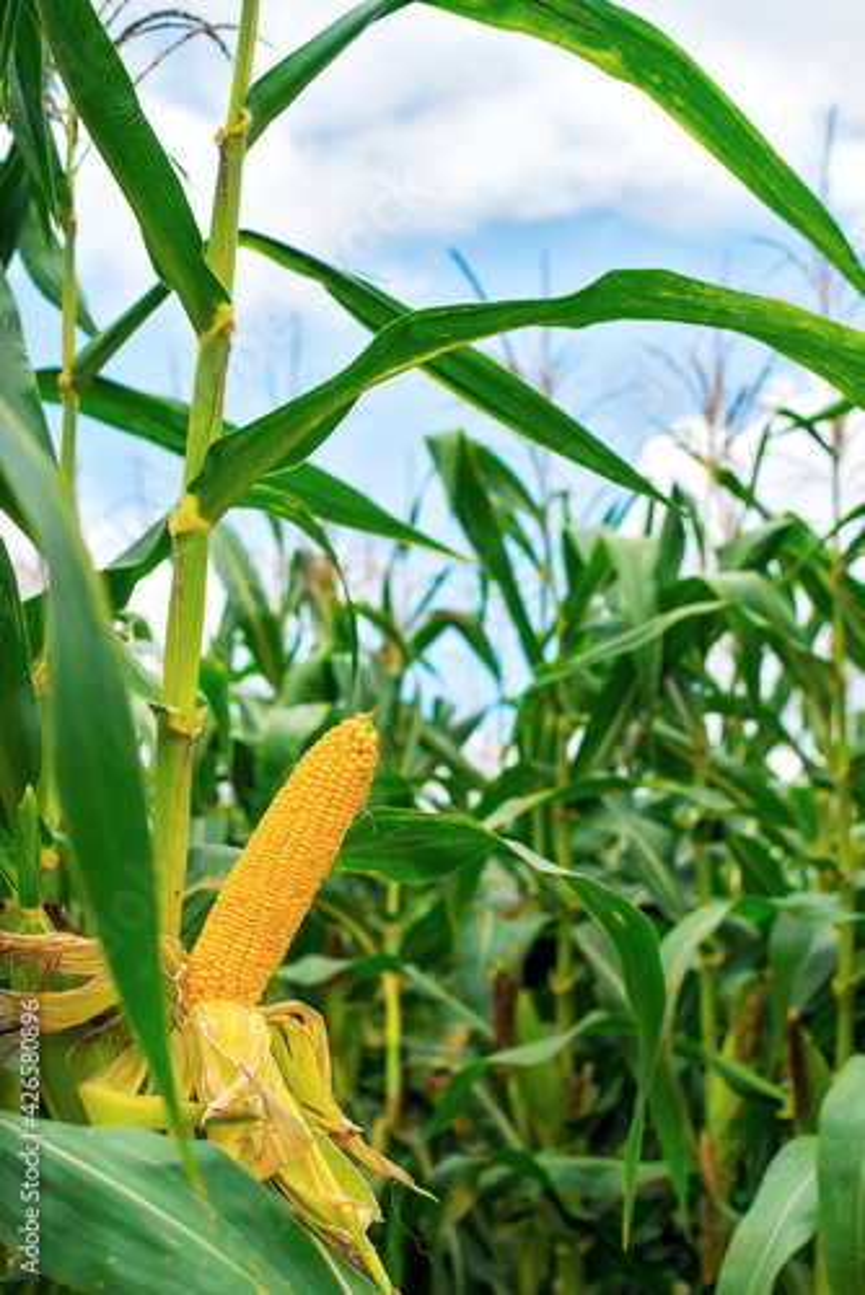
Determine the physical width of the corn cob. Measure in cm.

about 4.4cm

Work out how far the green corn leaf at <457, 366> is from the corn cob at <283, 868>. Measure in cm.

about 34.1cm

How far away from the viewer does the long narrow leaf at <260, 495> sit in cm?

about 120.3cm

From this photo, how wide is the long narrow leaf at <260, 495> in cm?

about 5.9cm

